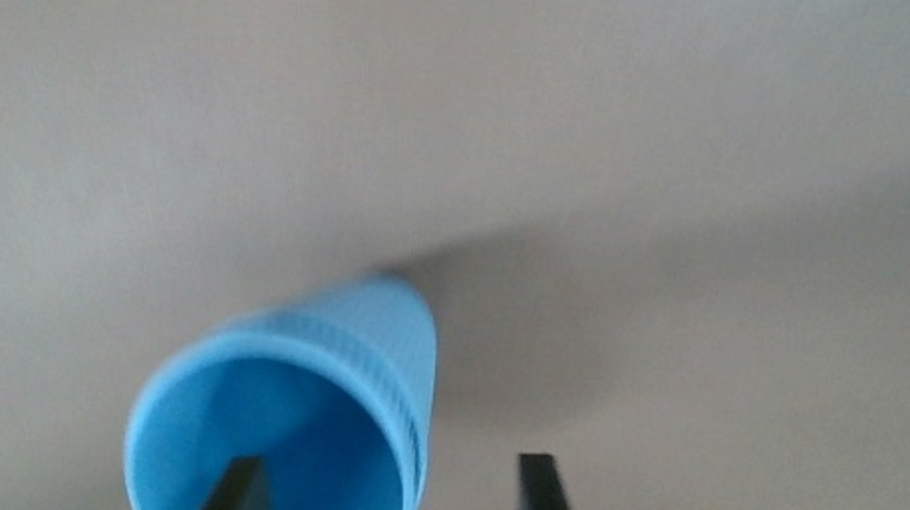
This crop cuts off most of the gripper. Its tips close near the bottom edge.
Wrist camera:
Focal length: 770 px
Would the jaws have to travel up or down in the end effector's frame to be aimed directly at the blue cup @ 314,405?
down
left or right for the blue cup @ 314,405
left
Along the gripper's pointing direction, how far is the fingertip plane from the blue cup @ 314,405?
roughly 12.4 centimetres
